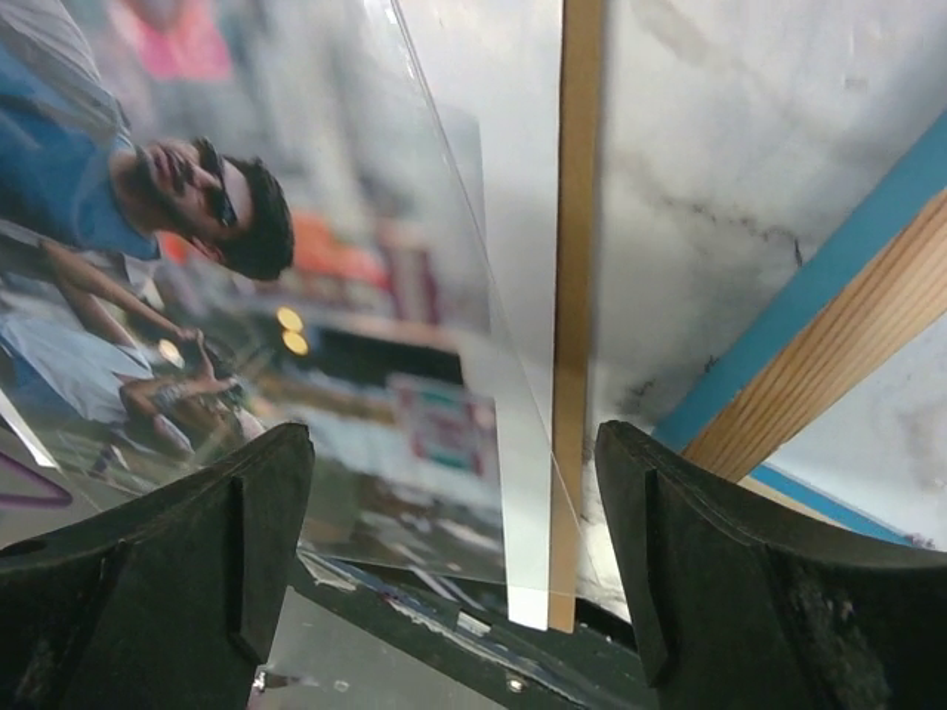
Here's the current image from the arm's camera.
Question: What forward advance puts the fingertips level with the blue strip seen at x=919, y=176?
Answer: 5 millimetres

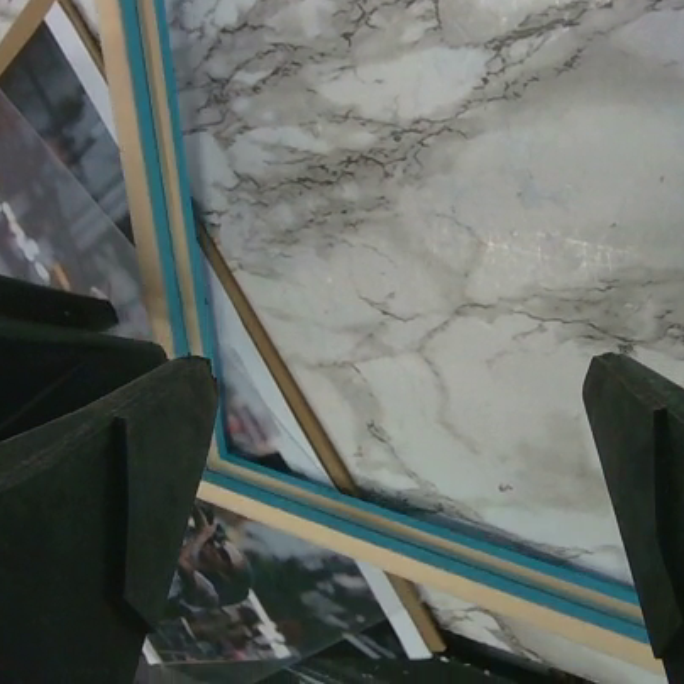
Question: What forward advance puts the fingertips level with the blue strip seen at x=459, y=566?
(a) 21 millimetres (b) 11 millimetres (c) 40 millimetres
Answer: a

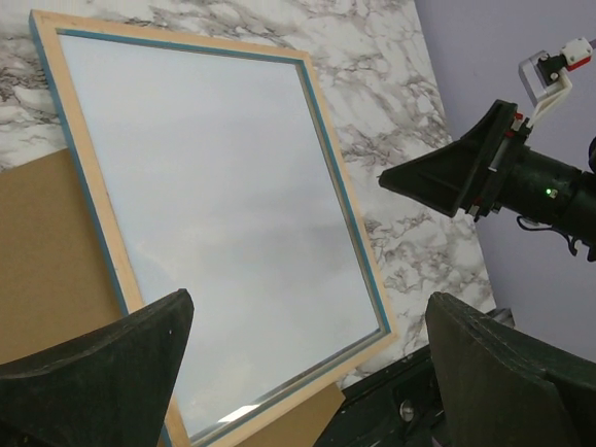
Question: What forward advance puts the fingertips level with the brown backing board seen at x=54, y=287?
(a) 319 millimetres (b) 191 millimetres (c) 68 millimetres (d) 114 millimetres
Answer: d

